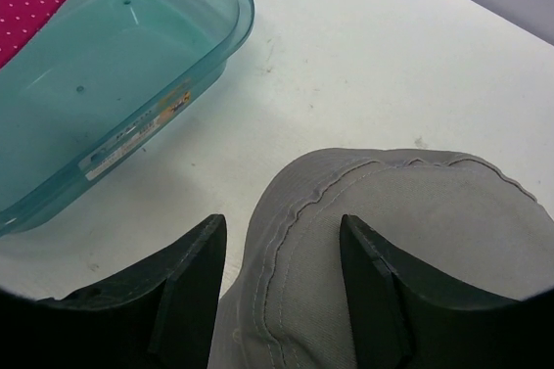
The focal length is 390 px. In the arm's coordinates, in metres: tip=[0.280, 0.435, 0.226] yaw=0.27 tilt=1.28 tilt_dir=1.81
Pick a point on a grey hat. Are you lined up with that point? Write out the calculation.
Grey hat: at (444, 206)
Spot straight below the gripper: (273, 222)
Error right in the picture ≈ 0.069 m
Error up in the picture ≈ 0.006 m
Picture right, in the arm's axes = (cos(yaw), sin(yaw)) = (cos(0.27), sin(0.27)) = (0.964, 0.267)
Picture up, in the arm's axes = (-sin(yaw), cos(yaw)) = (-0.267, 0.964)
Move = error right × picture right + error up × picture up = 0.069 × (0.964, 0.267) + 0.006 × (-0.267, 0.964) = (0.065, 0.024) m
Goal = tip + move = (0.280, 0.435) + (0.065, 0.024) = (0.345, 0.459) m
Length of the move = √(0.065² + 0.024²) = 0.069 m
Lined up (within 0.02 m)? 0.069 ≥ 0.02, so no
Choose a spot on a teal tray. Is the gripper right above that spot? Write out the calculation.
Teal tray: at (144, 36)
Spot straight below the gripper: (273, 222)
Error right in the picture ≈ -0.141 m
Error up in the picture ≈ 0.280 m
Picture right, in the arm's axes = (cos(yaw), sin(yaw)) = (cos(0.27), sin(0.27)) = (0.964, 0.267)
Picture up, in the arm's axes = (-sin(yaw), cos(yaw)) = (-0.267, 0.964)
Move = error right × picture right + error up × picture up = -0.141 × (0.964, 0.267) + 0.280 × (-0.267, 0.964) = (-0.211, 0.232) m
Goal = tip + move = (0.280, 0.435) + (-0.211, 0.232) = (0.069, 0.667) m
Length of the move = √((-0.211)² + 0.232²) = 0.314 m
Lined up (within 0.02 m)? 0.314 ≥ 0.02, so no
